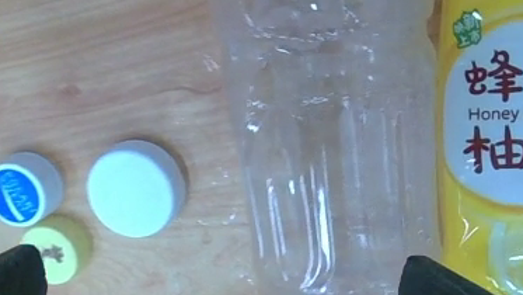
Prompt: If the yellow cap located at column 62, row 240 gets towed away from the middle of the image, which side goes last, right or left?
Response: right

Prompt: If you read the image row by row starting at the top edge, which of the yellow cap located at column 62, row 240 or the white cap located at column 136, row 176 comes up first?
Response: the white cap

